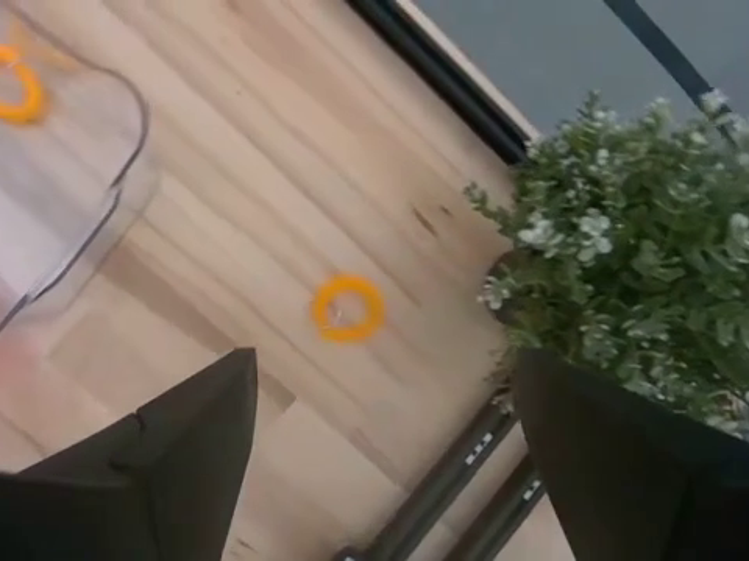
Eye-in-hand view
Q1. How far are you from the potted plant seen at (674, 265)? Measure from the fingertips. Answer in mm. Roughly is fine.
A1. ~183 millimetres

